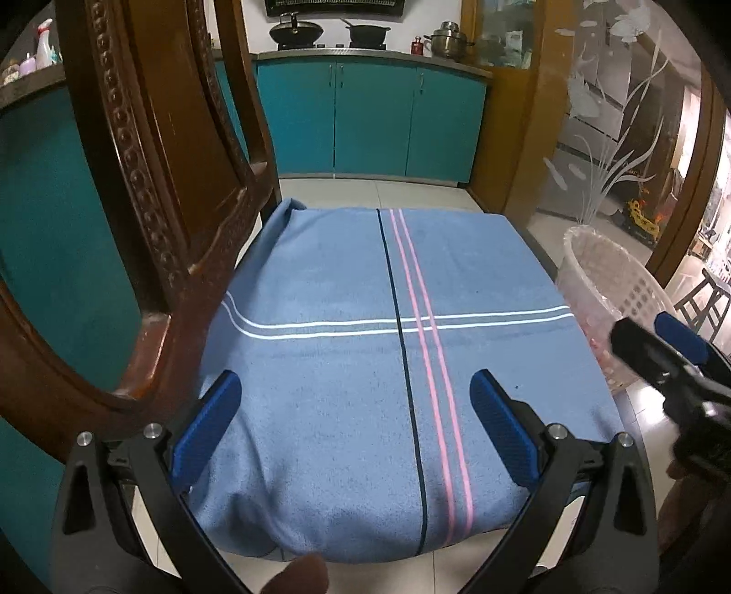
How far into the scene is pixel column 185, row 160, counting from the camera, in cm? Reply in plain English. The estimated depth of pixel column 185, row 160 from the camera is 16.5 cm.
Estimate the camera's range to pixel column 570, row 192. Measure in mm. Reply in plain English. The camera is separated from pixel column 570, row 192 by 746 mm.
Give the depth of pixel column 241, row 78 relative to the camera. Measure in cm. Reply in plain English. The depth of pixel column 241, row 78 is 25.3 cm.
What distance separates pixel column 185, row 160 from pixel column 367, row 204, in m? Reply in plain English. The Euclidean distance from pixel column 185, row 160 to pixel column 367, row 204 measures 1.258 m.
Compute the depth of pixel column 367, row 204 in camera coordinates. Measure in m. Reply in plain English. The distance between the lens and pixel column 367, row 204 is 1.359 m.
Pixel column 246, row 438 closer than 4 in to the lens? No.
